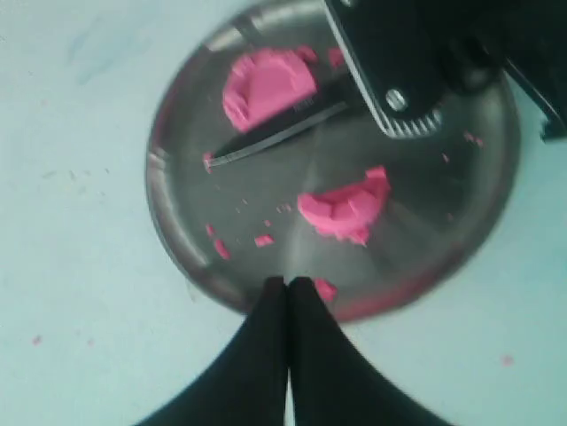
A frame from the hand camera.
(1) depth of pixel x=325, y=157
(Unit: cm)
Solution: 31
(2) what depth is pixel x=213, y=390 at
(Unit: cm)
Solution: 7
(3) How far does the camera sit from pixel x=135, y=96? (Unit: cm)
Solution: 37
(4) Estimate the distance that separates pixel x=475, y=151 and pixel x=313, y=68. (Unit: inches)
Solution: 5
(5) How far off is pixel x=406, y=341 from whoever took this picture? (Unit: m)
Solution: 0.27
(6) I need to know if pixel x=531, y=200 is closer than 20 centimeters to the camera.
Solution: no
